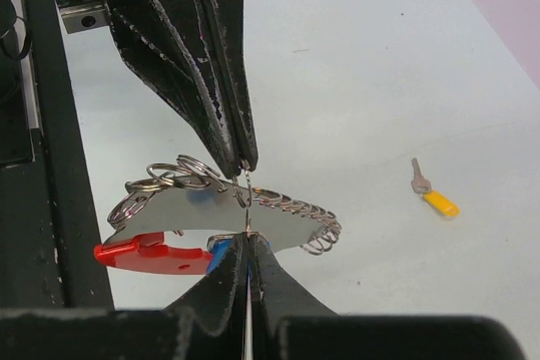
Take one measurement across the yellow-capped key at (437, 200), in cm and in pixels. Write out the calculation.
Real size ~ 7.0 cm
Endpoints: (414, 173), (451, 217)
Apparent size = sqrt((451 - 414)**2 + (217 - 173)**2) = 57 px
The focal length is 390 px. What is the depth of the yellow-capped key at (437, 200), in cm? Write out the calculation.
Distance from the camera = focal length * real size / apparent size = 390 * 7.0 / 57 = 47.9 cm
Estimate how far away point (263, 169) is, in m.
0.460
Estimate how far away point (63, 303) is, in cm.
35.7
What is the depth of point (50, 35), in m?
0.490
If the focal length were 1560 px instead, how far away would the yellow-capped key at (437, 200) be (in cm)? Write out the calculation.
Distance from the camera = focal length * real size / apparent size = 1560 * 7.0 / 57 = 191.6 cm
